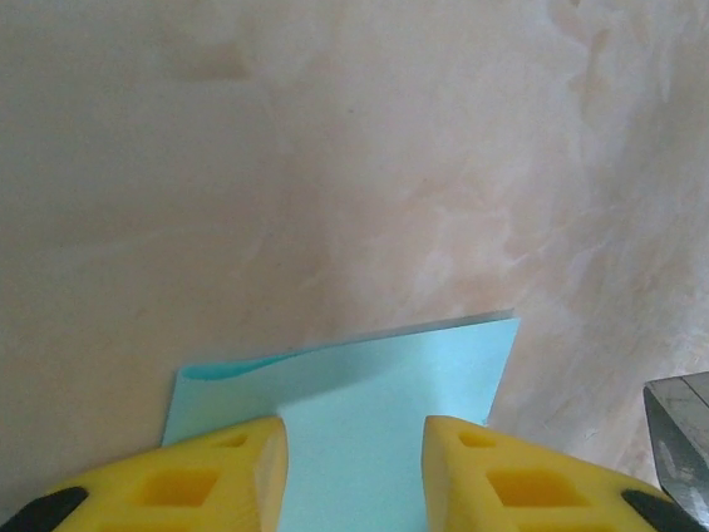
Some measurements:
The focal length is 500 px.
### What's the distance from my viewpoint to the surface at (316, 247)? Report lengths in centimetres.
I'd estimate 8.6 cm.

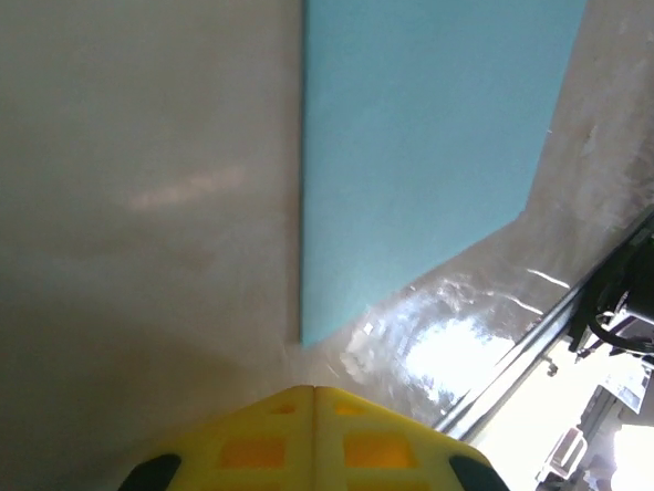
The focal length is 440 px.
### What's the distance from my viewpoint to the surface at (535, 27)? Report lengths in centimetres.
I'd estimate 10.7 cm.

